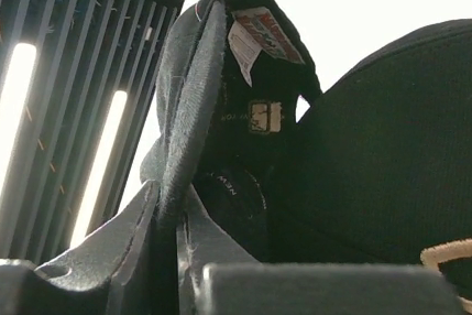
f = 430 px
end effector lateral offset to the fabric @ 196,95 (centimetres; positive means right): 1
